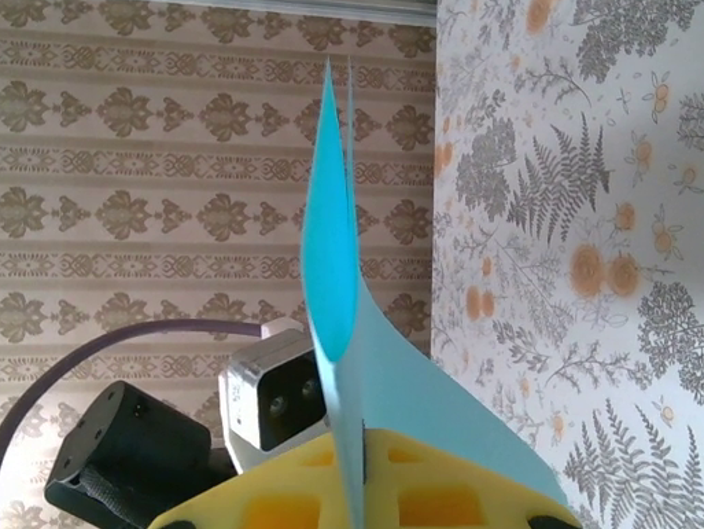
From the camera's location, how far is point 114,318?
744 millimetres

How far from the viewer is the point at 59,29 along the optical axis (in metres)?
0.716

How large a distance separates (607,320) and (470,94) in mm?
343

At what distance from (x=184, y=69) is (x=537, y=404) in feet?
2.051

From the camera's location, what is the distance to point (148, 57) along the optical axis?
73.6 cm

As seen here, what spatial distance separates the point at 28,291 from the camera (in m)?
0.724

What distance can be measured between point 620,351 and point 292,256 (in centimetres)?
50.2

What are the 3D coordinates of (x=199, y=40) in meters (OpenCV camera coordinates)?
(-0.215, -0.316, 0.746)

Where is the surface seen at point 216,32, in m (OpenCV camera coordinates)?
(-0.193, -0.329, 0.749)

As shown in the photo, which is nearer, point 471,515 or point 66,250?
point 471,515

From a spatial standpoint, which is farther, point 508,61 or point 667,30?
point 508,61

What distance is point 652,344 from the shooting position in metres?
0.333

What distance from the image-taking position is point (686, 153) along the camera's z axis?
0.998ft

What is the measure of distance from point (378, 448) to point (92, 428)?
252 mm

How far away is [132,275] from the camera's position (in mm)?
746

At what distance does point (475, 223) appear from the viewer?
1.987 ft

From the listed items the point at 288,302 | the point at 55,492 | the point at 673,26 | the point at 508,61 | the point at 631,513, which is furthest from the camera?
the point at 288,302
